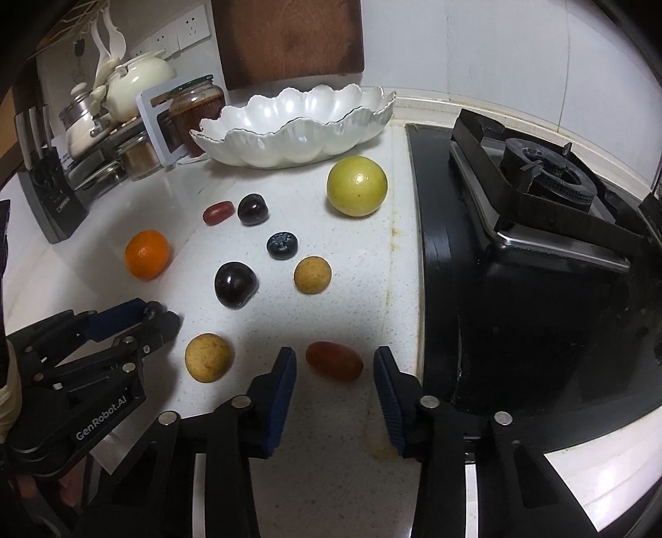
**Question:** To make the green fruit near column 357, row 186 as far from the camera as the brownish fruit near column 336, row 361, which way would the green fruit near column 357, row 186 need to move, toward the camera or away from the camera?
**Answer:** Toward the camera

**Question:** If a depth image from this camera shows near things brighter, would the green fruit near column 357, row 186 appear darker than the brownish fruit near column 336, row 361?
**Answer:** Yes

